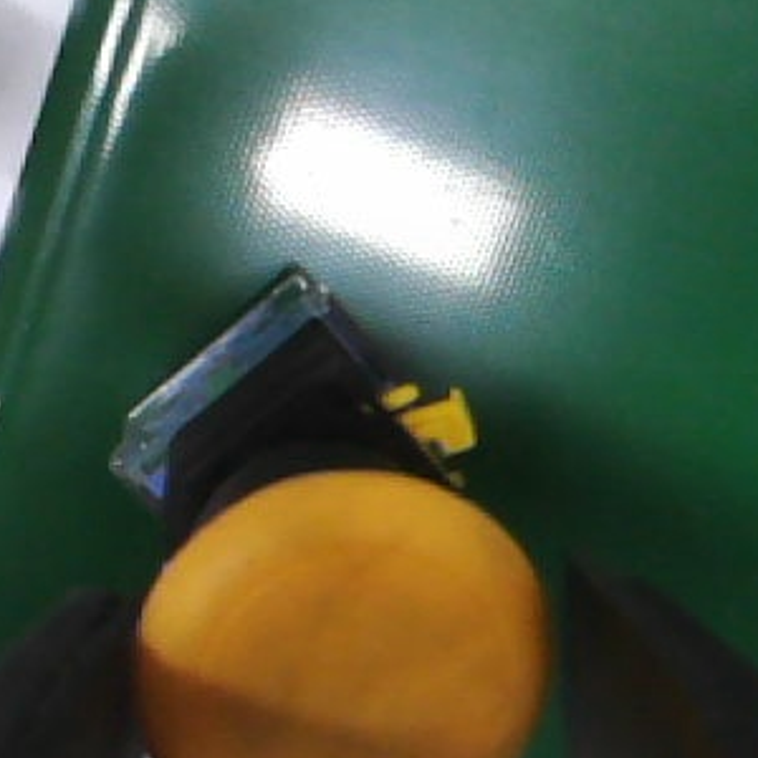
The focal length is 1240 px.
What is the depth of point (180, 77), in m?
0.172
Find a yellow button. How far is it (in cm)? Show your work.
Position in the image: (344, 637)
Endpoints: (140, 661), (549, 661)
Size in the image = 549 − 140 = 409 px
Physical size ≈ 3.8 cm
Depth = focal length × physical size ÷ size in the image = 1240 × 3.8 ÷ 409 = 11.5 cm
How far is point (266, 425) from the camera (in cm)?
15.6
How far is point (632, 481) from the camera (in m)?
0.193
